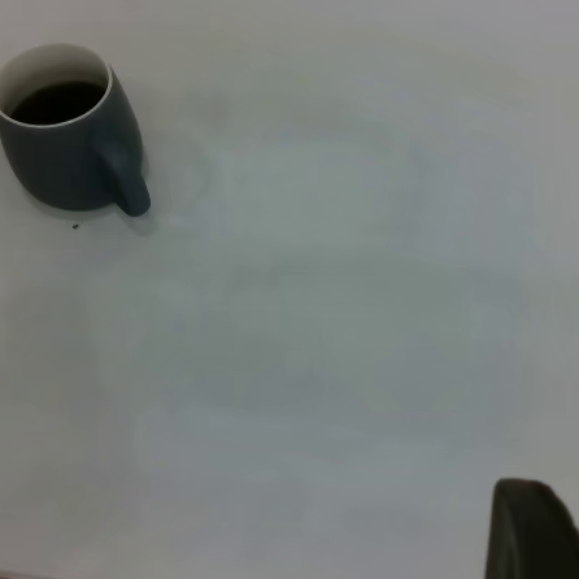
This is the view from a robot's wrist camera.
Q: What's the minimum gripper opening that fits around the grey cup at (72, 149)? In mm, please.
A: 92 mm
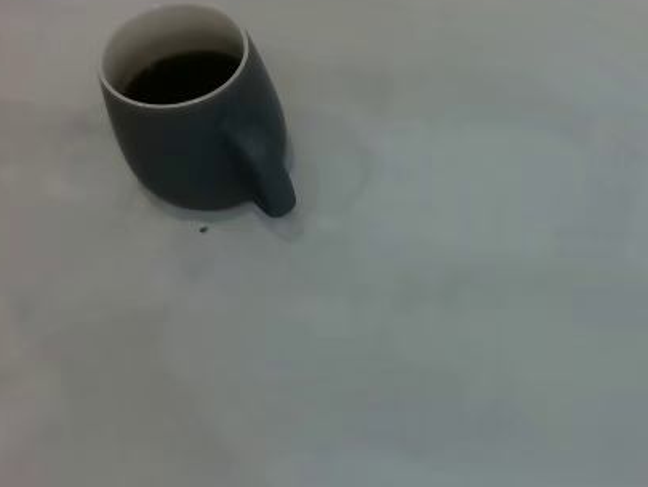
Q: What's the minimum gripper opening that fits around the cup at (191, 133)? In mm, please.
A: 91 mm
